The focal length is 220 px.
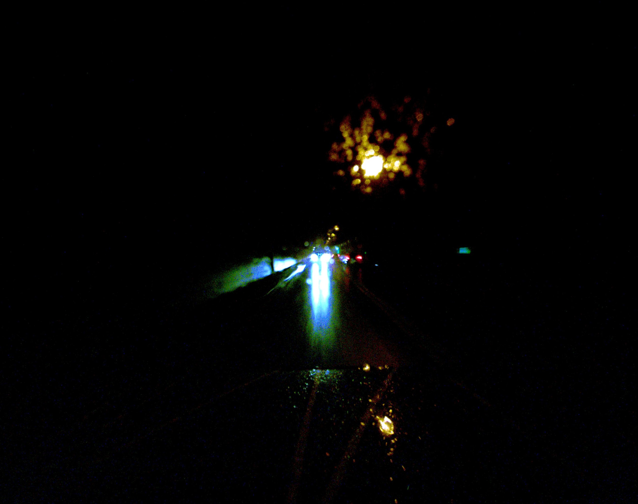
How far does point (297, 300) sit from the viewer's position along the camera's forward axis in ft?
26.0

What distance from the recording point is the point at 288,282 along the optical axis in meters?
13.1

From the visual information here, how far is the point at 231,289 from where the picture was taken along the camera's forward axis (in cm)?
833

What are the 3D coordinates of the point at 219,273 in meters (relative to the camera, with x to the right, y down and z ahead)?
(-3.41, 0.65, 7.56)

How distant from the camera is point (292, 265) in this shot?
2470 centimetres

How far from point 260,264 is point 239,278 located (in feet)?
12.2

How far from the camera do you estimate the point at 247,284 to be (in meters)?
10.1

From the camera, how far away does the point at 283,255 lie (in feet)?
67.4

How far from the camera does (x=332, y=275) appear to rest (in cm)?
1599

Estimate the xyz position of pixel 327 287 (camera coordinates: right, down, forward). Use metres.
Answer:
(0.35, 1.53, 10.31)

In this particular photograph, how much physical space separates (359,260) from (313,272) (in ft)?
20.2

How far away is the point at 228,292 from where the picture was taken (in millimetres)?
7907

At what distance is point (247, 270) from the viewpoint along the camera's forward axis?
34.0 ft

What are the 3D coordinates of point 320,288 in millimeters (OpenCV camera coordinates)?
(2, 1548, 10144)
